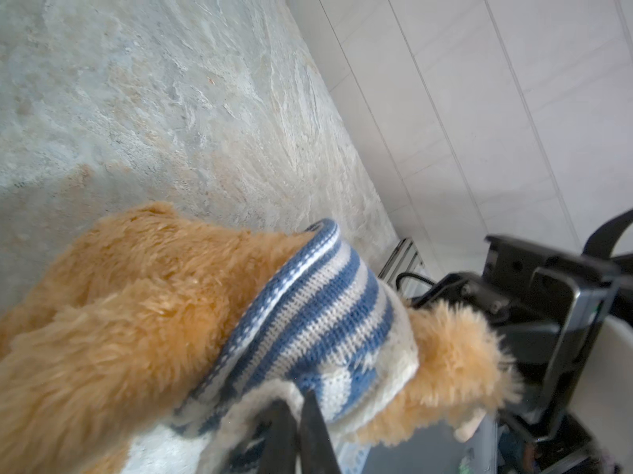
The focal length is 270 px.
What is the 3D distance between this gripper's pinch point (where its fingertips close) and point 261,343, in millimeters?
23

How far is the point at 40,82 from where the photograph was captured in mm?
226

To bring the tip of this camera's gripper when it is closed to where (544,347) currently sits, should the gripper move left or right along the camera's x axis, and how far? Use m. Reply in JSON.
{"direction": "right", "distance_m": 0.128}

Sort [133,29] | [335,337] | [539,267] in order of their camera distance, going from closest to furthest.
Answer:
[335,337], [539,267], [133,29]

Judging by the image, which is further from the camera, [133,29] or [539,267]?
[133,29]

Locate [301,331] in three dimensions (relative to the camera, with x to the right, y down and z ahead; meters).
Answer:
(-0.006, 0.033, 0.096)

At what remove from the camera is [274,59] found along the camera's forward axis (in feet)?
1.698

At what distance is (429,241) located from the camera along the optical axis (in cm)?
73.9

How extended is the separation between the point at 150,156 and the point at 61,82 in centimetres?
8.9

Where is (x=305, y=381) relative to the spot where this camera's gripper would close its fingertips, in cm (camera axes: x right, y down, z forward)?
(0.3, -0.8, 0.1)

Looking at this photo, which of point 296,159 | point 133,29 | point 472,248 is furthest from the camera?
point 472,248

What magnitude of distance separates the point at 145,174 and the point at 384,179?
0.586 m

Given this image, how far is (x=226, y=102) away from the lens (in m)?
0.390

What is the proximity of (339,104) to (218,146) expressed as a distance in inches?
17.55

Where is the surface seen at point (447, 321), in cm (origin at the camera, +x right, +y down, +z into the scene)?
(6.2, 3.8, 12.9)

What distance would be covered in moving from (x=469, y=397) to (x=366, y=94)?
26.51 inches

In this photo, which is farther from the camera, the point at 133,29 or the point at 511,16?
the point at 511,16

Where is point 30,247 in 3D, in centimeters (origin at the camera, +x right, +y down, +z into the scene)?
(-22.0, 0.7, 18.8)

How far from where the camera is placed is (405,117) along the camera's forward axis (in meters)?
0.651

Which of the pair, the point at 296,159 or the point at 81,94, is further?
the point at 296,159

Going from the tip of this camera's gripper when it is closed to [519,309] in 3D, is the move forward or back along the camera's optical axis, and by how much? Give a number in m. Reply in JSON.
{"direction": "forward", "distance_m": 0.067}

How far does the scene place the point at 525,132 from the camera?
0.567 metres

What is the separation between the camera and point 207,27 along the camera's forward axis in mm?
406

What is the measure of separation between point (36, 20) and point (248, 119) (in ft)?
0.765

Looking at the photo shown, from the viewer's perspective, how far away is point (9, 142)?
19.8 centimetres

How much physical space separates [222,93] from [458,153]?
0.517 meters

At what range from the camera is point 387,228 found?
2.183ft
